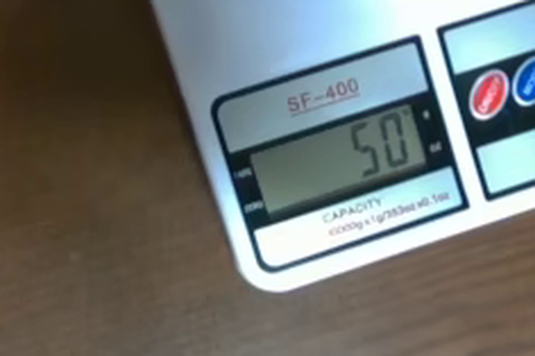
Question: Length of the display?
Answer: Around 5.1 cm

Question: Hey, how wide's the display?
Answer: Around 1.9 cm

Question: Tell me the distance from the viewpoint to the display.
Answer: Around 22.3 cm

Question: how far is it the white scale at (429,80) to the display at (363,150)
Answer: Around 2.9 cm

